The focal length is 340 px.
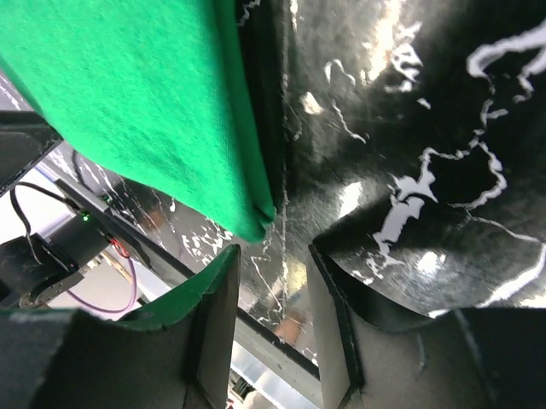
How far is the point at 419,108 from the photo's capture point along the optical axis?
0.245 ft

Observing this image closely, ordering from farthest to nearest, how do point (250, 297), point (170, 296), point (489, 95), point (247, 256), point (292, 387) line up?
point (292, 387) → point (250, 297) → point (247, 256) → point (170, 296) → point (489, 95)

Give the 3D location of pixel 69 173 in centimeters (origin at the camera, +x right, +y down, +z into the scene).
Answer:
(-26.4, -4.4, 42.2)

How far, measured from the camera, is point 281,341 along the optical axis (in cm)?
31.0

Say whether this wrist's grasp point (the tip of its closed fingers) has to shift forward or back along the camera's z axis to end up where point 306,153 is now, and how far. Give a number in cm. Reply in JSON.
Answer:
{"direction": "back", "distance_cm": 4.0}

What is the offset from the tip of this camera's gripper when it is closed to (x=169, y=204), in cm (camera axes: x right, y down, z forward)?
(-7.6, -2.2, 9.3)

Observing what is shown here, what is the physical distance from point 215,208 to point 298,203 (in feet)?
0.128

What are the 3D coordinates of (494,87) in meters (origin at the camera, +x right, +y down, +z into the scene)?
(0.041, -0.023, 0.062)

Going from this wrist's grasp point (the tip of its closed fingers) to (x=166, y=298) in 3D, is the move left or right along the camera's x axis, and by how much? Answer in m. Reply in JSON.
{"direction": "left", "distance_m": 0.027}

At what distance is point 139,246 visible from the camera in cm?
43.7

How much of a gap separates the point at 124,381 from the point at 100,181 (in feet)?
1.102

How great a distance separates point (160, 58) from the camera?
0.100 metres

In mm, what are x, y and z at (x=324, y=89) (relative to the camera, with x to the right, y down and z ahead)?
(13, -31, 87)

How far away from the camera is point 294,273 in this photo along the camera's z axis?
0.598 ft

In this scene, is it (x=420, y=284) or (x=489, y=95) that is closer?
(x=489, y=95)

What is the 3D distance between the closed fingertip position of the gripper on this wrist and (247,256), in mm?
65

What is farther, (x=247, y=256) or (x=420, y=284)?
(x=247, y=256)

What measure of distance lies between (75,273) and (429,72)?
495 millimetres

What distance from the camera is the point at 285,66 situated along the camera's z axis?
9.0cm

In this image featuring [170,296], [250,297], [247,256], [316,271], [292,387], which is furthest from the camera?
[292,387]

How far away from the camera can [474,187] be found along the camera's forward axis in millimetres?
79

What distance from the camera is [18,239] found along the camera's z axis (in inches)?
16.51

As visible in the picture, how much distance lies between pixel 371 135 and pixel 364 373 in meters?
0.057

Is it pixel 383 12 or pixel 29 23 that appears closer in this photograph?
pixel 383 12

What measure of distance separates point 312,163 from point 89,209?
1.492 feet

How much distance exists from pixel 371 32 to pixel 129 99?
98mm

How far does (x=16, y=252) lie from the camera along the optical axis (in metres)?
0.406
